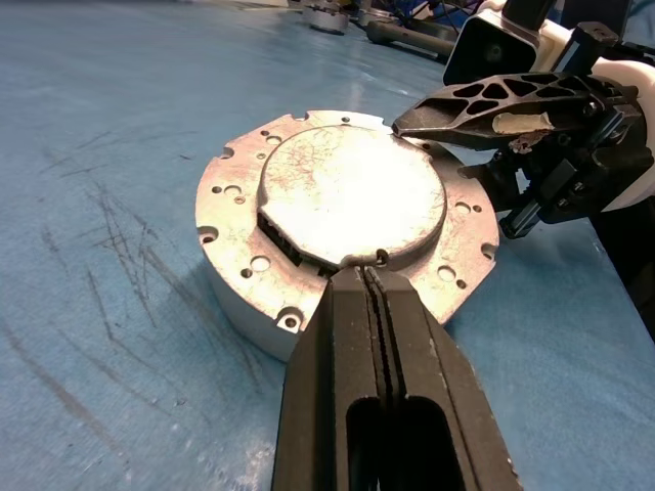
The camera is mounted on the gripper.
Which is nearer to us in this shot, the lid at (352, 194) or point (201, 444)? point (201, 444)
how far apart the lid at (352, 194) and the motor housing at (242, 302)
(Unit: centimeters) about 5 cm
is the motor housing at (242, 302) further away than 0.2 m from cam no
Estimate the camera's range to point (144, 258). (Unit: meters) about 0.14 m
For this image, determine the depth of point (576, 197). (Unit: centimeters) about 16 cm
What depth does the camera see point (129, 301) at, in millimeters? about 122 mm
